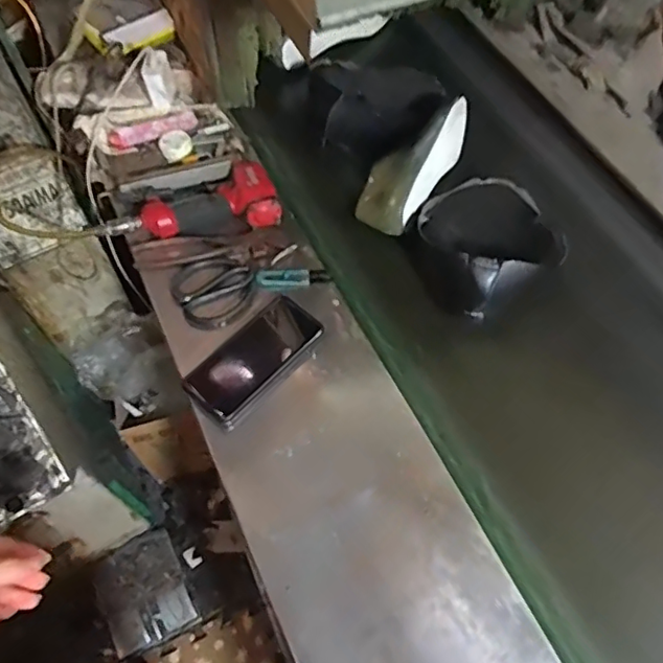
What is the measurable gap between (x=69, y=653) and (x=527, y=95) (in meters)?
1.462

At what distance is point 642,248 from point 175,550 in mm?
1177

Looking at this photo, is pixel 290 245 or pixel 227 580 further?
pixel 227 580

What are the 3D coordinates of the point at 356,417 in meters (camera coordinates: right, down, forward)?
(0.028, 0.098, 0.678)

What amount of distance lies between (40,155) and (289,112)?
1.545 ft

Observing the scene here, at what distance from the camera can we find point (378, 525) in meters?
0.629

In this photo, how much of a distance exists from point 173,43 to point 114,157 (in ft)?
1.027

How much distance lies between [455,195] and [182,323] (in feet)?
1.509

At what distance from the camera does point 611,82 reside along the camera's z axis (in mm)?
981

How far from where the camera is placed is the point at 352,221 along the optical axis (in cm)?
86.0

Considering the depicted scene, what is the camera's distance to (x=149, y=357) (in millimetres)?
1224

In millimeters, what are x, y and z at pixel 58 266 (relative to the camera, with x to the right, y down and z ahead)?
(-533, -127, 1162)

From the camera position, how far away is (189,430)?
125.6 cm

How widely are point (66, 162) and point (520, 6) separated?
2.859 ft

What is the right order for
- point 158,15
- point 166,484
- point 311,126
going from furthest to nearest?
point 166,484, point 158,15, point 311,126

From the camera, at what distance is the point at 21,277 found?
3.749 feet

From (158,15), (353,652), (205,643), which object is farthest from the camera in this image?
(205,643)

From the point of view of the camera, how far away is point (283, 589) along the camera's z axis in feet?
1.943

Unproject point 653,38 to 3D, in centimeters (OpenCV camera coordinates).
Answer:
(52.2, -47.6, 96.6)

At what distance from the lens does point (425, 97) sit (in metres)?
1.007

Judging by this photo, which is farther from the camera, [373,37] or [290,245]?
[373,37]

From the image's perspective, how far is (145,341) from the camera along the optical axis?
3.936ft

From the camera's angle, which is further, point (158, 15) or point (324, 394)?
point (158, 15)
